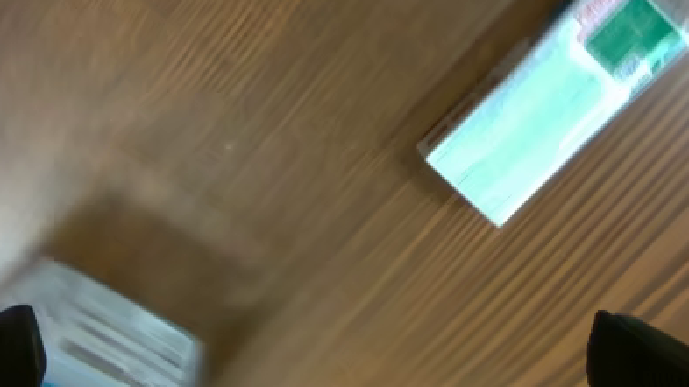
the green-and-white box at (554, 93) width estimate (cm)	5
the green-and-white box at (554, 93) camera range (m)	0.25
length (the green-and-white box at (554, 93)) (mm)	120
